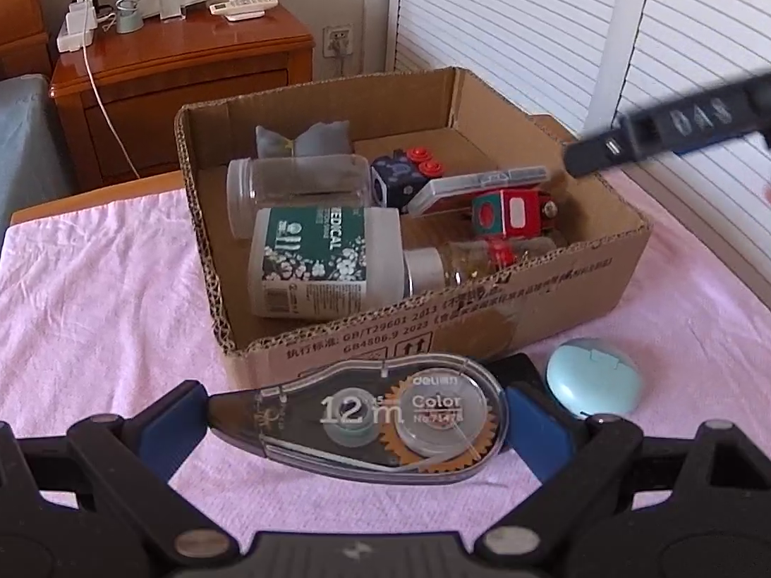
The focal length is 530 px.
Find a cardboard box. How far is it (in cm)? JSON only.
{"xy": [451, 113], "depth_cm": 47.3}
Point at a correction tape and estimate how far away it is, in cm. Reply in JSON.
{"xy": [427, 419], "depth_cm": 13.5}
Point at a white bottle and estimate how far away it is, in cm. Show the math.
Location: (317, 263)
Opposite edges: (249, 263), (404, 263)
Size in pixels = 404 - 249 = 155 px
Physical size ~ 8.2 cm
Distance = focal length * physical size / size in pixels = 530 * 8.2 / 155 = 28.0 cm
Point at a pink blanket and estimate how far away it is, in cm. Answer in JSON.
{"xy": [98, 317], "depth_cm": 31.7}
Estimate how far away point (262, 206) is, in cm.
31.4
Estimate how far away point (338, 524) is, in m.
0.230
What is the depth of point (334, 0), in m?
1.239
